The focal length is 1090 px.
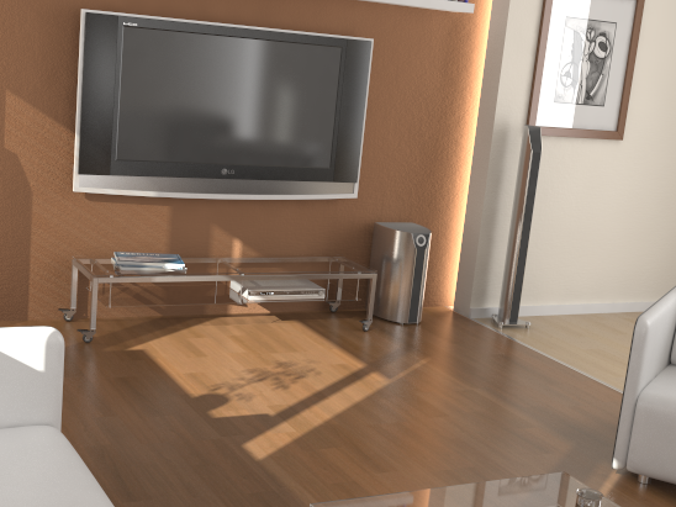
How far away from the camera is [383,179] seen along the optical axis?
6.31 meters

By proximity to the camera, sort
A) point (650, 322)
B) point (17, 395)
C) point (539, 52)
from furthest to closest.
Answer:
point (539, 52) > point (650, 322) > point (17, 395)

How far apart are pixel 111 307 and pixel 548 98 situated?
9.10 feet

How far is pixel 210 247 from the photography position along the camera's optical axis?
591 centimetres

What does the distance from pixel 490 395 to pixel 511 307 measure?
1335mm

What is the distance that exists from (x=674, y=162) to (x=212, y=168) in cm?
308

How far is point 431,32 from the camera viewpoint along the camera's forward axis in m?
6.24

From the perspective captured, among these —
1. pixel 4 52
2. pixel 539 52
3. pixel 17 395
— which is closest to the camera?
pixel 17 395

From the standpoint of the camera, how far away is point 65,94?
5383 mm

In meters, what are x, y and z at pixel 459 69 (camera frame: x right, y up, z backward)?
(0.71, 1.07, -6.38)

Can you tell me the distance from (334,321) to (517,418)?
5.19 feet

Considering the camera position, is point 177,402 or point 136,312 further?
point 136,312

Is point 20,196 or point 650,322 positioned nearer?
point 650,322

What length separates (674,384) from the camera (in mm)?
4230

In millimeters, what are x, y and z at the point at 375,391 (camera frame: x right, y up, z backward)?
(172, -631, -4977)

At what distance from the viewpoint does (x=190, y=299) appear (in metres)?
5.57

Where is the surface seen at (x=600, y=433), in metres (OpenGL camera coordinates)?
(1.14, -0.78, -4.72)

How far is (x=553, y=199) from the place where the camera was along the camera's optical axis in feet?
21.6

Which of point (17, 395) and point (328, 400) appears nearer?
point (17, 395)

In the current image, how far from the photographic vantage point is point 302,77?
5.84 m

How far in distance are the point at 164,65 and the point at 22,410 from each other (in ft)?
8.84

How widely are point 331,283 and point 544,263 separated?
1360mm

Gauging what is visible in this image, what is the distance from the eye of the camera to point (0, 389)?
10.3 feet
